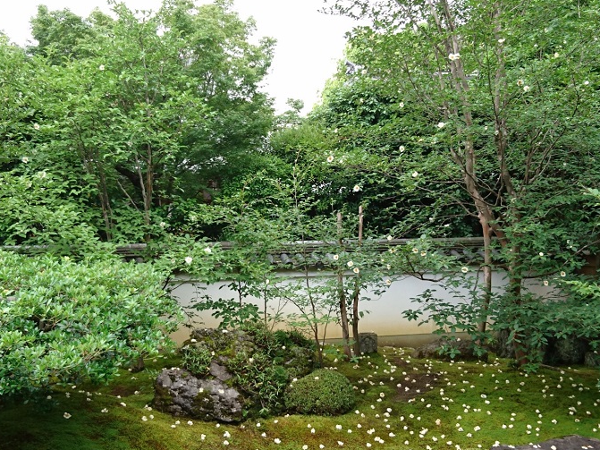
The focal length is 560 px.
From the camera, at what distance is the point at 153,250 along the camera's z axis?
21.9 feet

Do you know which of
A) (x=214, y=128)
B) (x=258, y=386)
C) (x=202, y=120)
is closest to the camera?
(x=258, y=386)

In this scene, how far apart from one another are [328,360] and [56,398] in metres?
3.24

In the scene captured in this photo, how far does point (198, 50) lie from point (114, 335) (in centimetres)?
796

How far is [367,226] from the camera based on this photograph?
9355 millimetres

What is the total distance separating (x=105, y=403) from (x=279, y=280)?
2270 mm

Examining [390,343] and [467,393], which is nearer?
[467,393]

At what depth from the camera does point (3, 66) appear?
6.41 metres

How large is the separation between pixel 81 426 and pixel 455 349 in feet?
13.2

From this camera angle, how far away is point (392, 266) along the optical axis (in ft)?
21.8

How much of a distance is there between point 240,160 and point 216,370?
5236mm

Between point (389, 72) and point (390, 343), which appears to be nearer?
point (389, 72)

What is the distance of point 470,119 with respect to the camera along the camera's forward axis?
6.67m

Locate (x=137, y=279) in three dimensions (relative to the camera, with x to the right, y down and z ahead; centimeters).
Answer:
(-134, 45, 454)

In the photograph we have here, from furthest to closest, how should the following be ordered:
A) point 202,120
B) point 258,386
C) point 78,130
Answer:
1. point 202,120
2. point 78,130
3. point 258,386

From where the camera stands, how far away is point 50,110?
6.32 m

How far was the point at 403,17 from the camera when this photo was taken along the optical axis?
665 cm

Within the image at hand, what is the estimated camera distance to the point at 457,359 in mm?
7364

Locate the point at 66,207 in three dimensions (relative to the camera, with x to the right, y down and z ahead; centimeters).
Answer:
(-247, -19, 582)

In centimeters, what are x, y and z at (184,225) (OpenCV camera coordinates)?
(-161, 0, 770)

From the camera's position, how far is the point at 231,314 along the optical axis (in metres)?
6.47

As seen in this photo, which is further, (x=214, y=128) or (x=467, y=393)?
(x=214, y=128)

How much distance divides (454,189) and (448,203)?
83cm
